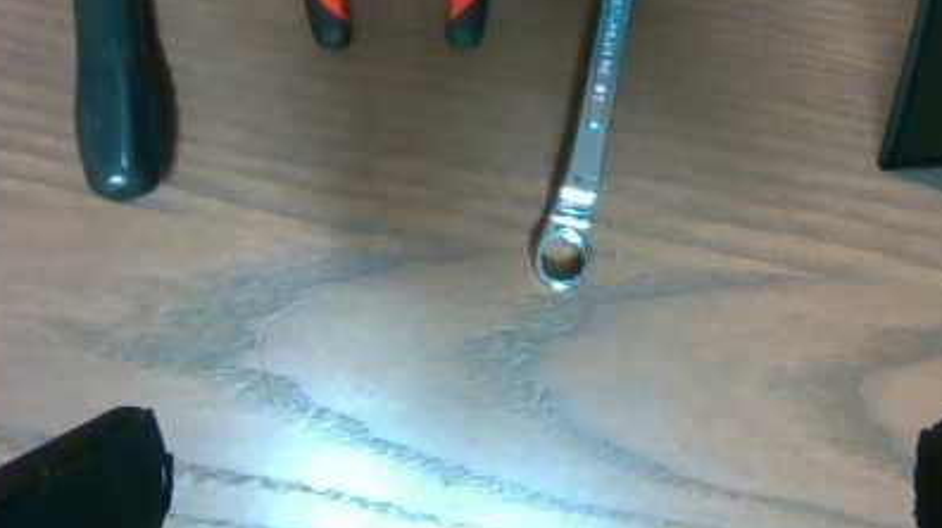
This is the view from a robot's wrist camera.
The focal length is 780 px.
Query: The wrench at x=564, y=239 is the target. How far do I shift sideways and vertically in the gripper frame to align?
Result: right: 0.6 centimeters, then down: 5.0 centimeters
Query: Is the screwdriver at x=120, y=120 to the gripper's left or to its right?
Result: left
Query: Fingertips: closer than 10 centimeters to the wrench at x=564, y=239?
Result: no
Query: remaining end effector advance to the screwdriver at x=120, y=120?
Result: 12.8 centimeters
